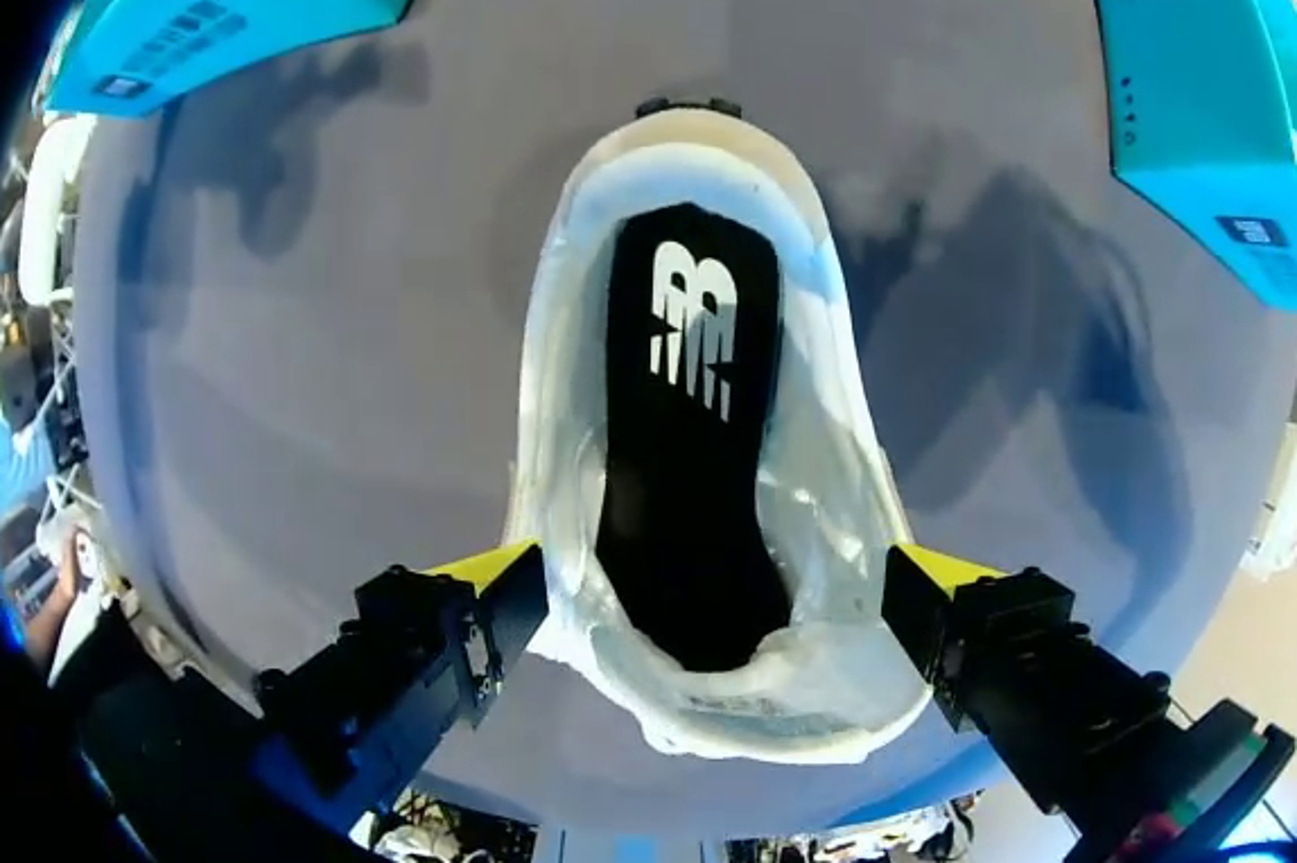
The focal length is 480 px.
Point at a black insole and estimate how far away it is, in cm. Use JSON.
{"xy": [694, 317], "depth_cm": 15.6}
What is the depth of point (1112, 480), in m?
0.249
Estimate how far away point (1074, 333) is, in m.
0.219
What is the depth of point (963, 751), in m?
0.309
